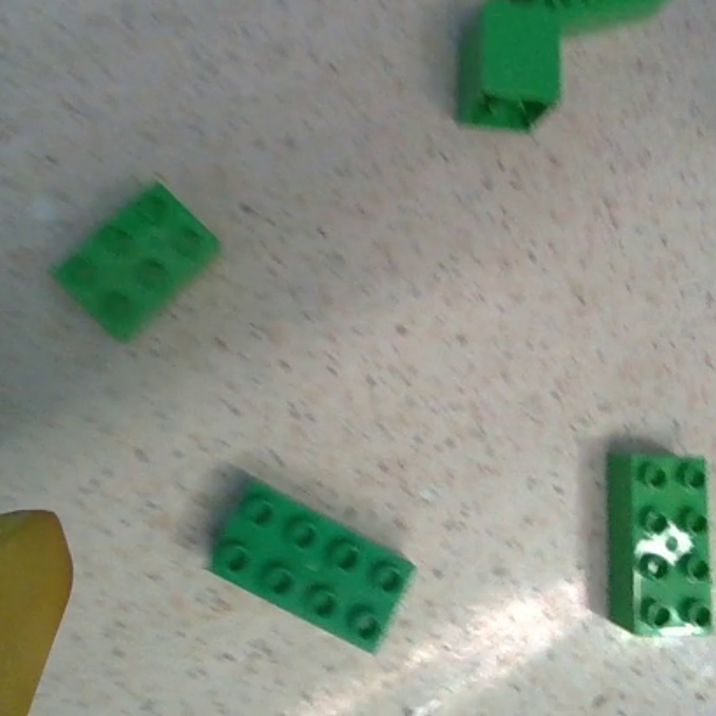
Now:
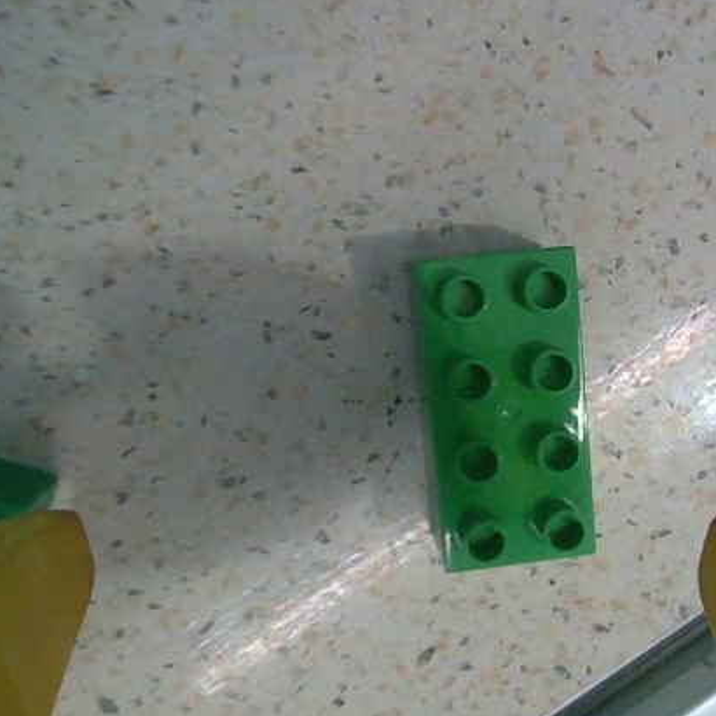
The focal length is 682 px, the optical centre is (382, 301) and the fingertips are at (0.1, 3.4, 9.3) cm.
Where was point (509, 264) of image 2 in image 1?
[675, 462]
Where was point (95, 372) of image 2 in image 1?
[434, 494]
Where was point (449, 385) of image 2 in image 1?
[645, 522]
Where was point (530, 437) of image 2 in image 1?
[683, 558]
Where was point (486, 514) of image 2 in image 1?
[658, 599]
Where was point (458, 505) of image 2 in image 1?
[643, 592]
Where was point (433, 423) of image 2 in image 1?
[623, 546]
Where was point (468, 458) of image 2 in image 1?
[652, 566]
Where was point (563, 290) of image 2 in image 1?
[703, 479]
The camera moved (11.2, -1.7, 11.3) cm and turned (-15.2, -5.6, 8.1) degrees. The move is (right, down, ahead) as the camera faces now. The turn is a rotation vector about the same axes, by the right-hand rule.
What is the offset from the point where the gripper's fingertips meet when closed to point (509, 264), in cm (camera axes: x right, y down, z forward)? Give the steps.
In image 1: (675, 462)
Lens distortion: small
Corrected for the turn = (675, 462) rotated by (15.2, 5.6, -8.1) degrees = (759, 233)
Parallax in x = 759 - 509 = 250 px
Pixels from centre = 759 - 382 = 377 px
Depth = (focal length * move right - pixels from centre * move ahead) / parallax = (682 * 11.2 - 377 * 11.3) / 250 = (7638.4 - 4260.1) / 250 = 3378.3 / 250 = 13.5 cm
Right of the camera = (x - centre x) * depth / focal length = (509 - 382) * 13.5 / 682 = 2.5 cm
Down from the camera = (y - centre y) * depth / focal length = (264 - 301) * 13.5 / 682 = -0.7 cm
Offset = (right, down, depth) - fingertips = (2.5, -0.7, 13.5) - (0.1, 3.4, 9.3) = (2.4, -4.1, 4.2) cm
If I closed now, would that point be between the fingertips? no
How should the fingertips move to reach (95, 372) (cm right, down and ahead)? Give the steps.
In image 1: (434, 494)
Lens distortion: small
Corrected for the turn = (434, 494) rotated by (15.2, 5.6, -8.1) degrees = (512, 296)
Parallax in x = 512 - 95 = 417 px
Pixels from centre = 512 - 382 = 130 px
Depth = (focal length * move right - pixels from centre * move ahead) / parallax = (682 * 11.2 - 130 * 11.3) / 417 = (7638.4 - 1469) / 417 = 6169.4 / 417 = 14.8 cm
Right of the camera = (x - centre x) * depth / focal length = (95 - 382) * 14.8 / 682 = -6.2 cm
Down from the camera = (y - centre y) * depth / focal length = (372 - 301) * 14.8 / 682 = 1.5 cm
Offset = (right, down, depth) - fingertips = (-6.2, 1.5, 14.8) - (0.1, 3.4, 9.3) = (-6.3, -1.9, 5.5) cm
If I closed now, would that point be between the fingertips? no
